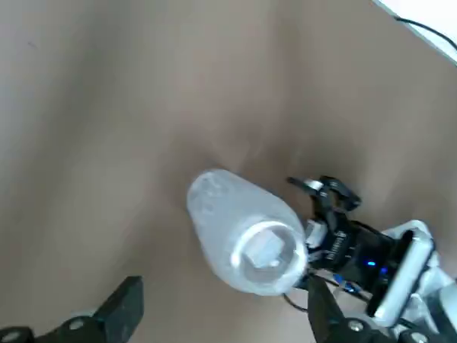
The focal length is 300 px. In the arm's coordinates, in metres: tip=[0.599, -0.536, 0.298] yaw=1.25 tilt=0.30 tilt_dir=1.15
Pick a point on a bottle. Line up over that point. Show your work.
Bottle: at (250, 234)
Where the gripper would land: (181, 191)
Gap right in the picture ≈ 0.035 m
Gap up in the picture ≈ 0.002 m
Picture right, in the arm's axes = (cos(yaw), sin(yaw)) = (cos(1.25), sin(1.25)) = (0.315, 0.949)
Picture up, in the arm's axes = (-sin(yaw), cos(yaw)) = (-0.949, 0.315)
Move = gap right × picture right + gap up × picture up = 0.035 × (0.315, 0.949) + 0.002 × (-0.949, 0.315) = (0.009, 0.034) m
Target = tip + move = (0.599, -0.536) + (0.009, 0.034) = (0.608, -0.502) m
Distance to move = √(0.009² + 0.034²) = 0.035 m
Already lined up (within 0.02 m)? 0.035 ≥ 0.02, so no
